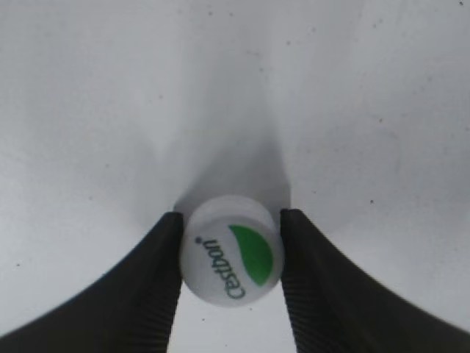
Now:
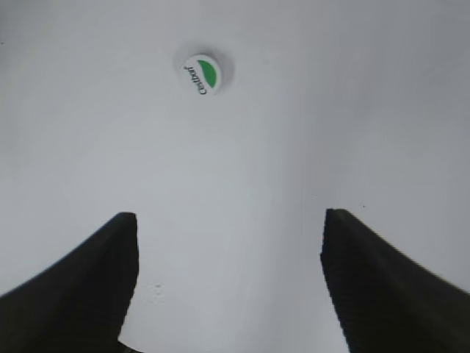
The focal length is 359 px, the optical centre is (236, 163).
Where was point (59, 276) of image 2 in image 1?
on the gripper
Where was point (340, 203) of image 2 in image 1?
out of view
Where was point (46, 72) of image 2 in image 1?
out of view
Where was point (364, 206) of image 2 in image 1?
out of view
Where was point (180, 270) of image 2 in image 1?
out of view
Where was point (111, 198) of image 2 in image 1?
out of view
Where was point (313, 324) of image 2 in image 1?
out of view
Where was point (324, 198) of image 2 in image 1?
out of view
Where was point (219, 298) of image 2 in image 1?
out of view
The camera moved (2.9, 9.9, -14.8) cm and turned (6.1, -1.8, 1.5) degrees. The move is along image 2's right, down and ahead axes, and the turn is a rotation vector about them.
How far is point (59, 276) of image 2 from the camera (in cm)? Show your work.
Match in image 1: it moves with the camera, so can't triangulate
Depth by eye: about 8.0 cm
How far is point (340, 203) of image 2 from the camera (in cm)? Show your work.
Match in image 1: out of view, so can't triangulate
Depth by eye: about 29.0 cm
